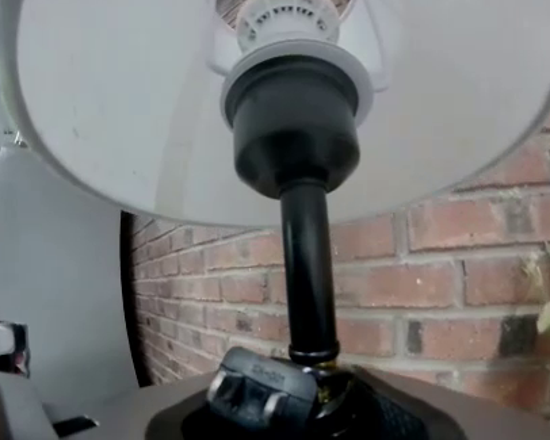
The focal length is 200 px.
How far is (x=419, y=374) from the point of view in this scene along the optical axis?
143 millimetres

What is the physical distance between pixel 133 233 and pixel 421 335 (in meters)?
0.981

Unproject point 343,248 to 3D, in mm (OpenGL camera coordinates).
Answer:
(80, -32, -230)

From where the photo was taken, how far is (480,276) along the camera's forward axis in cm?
13.2

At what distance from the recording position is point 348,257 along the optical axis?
22.4cm

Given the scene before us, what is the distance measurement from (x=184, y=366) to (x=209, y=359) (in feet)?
0.491

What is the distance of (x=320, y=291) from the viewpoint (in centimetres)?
7.3

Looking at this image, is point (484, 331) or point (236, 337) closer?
point (484, 331)

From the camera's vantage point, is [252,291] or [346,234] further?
[252,291]

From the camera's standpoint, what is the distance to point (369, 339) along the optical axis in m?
0.188

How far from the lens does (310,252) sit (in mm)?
77

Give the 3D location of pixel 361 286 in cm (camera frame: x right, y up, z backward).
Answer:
(9.7, -7.3, -20.8)

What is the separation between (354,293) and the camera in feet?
0.694

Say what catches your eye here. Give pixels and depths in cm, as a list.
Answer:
- lamp (306, 259): 7.6 cm

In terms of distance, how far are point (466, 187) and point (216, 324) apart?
446mm

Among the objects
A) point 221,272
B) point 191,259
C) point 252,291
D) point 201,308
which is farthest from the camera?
point 191,259

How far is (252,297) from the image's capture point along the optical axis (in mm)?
312

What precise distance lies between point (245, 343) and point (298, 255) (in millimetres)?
308
